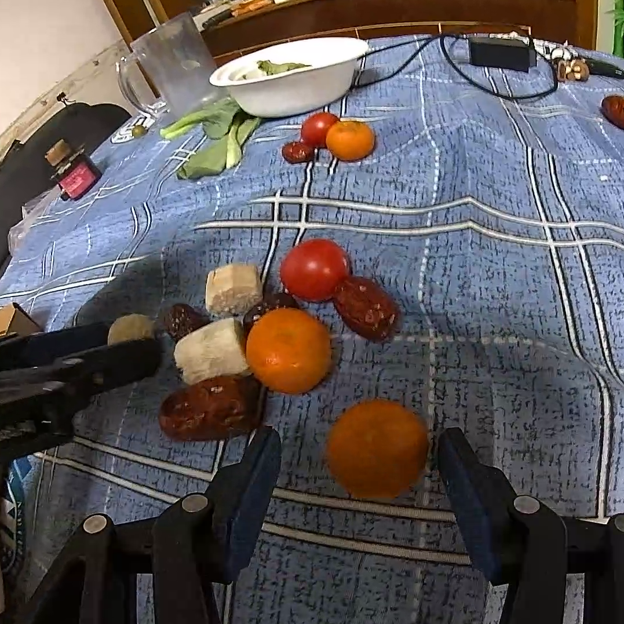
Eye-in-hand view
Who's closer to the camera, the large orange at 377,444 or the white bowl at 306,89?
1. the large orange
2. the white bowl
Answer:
1
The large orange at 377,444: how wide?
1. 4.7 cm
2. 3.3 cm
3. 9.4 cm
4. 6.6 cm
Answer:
2
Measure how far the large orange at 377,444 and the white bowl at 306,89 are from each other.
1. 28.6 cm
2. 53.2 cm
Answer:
1
